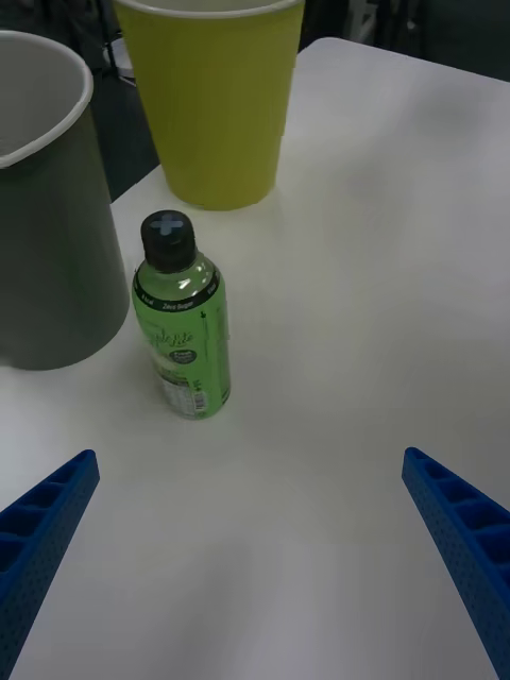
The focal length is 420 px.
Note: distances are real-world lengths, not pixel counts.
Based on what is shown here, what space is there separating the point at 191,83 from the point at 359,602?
0.485 metres

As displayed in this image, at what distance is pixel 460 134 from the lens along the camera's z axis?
68.5cm

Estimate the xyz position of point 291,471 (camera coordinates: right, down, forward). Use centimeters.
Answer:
(3.4, 11.4, 36.9)

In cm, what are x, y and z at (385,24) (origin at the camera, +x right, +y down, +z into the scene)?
(65.6, -158.2, 206.0)

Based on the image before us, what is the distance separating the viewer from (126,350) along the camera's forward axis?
0.435 meters

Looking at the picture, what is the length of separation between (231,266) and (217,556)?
0.314 metres

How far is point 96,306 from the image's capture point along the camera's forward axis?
392mm

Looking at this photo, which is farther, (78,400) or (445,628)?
(78,400)

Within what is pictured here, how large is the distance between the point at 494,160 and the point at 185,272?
618 millimetres

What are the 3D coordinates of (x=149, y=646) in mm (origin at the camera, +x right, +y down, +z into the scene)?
(-75, 218, 296)

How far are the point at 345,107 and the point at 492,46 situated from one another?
258.9 cm

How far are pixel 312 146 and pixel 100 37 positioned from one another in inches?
99.07

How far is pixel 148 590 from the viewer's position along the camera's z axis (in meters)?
0.316

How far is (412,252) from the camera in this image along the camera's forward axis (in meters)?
0.525

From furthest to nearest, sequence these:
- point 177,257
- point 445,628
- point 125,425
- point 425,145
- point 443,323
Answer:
point 425,145, point 443,323, point 125,425, point 445,628, point 177,257

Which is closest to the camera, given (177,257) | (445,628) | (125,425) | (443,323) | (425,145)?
(177,257)

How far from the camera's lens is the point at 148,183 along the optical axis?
0.590 m

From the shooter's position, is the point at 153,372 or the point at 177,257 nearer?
the point at 177,257

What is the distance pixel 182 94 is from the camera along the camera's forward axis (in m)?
0.423

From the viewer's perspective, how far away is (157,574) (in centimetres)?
32.2

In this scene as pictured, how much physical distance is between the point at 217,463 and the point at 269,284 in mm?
217

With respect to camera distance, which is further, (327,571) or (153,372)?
(153,372)

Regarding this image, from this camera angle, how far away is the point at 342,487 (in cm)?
36.2
